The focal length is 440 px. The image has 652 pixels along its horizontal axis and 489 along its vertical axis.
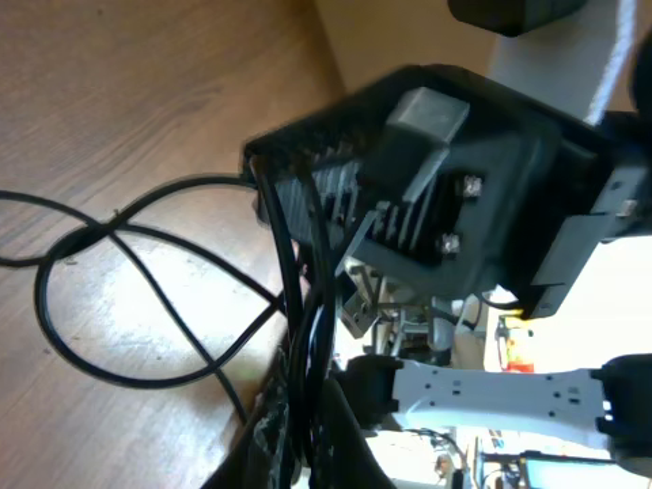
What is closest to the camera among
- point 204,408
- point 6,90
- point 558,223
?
point 558,223

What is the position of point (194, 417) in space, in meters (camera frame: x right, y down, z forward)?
(-0.134, 0.177, 0.445)

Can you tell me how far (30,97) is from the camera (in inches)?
12.68

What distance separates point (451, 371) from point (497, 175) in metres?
0.38

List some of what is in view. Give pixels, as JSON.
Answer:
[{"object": "strands", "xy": [314, 338]}]

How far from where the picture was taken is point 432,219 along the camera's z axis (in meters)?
0.15

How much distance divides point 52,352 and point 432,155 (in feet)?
1.06

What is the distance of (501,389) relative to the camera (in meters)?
0.44

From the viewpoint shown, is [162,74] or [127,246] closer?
[127,246]

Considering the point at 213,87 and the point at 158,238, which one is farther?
the point at 213,87

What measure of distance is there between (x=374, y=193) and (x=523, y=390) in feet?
1.25

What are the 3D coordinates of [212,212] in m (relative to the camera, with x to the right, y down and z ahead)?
(-0.128, -0.036, 0.494)

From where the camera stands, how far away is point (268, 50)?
631 mm

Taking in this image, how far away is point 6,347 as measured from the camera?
0.29 metres

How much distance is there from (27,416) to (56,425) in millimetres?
24

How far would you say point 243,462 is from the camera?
60 millimetres

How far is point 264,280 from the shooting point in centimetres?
57.3

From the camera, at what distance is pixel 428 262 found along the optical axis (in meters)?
0.15
